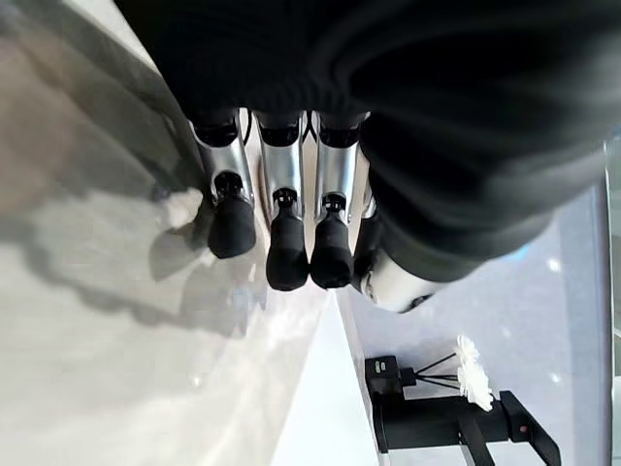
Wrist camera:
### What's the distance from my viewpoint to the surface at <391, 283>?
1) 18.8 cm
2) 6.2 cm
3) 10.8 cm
3)

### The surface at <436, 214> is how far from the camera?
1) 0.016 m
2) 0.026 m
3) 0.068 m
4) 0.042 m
3)

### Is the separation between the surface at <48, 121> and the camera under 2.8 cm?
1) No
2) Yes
1)

